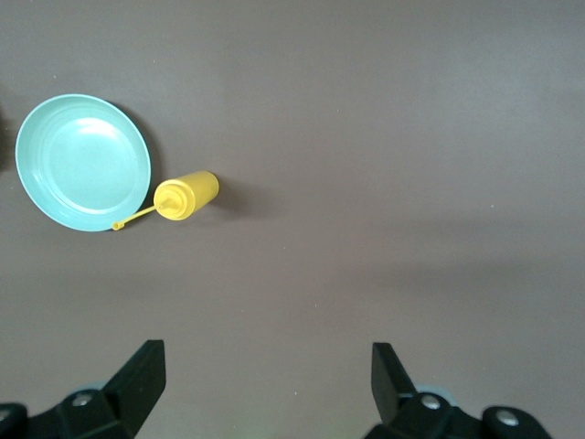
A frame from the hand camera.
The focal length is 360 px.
Tell me how far into the scene the yellow squeeze bottle sits, measured from the camera. Use a full sentence.
Answer:
From the viewpoint of this photo, the yellow squeeze bottle is 391 mm away.
left or right of the gripper, the yellow squeeze bottle? Use a full sentence.
Answer:
Measured against the claw, the yellow squeeze bottle lies left.
Camera frame question: should the TCP go up or down to point at the yellow squeeze bottle? Use a full sentence.
Answer:
As shown by the wrist cam, the gripper reaches the yellow squeeze bottle in aim by moving up.
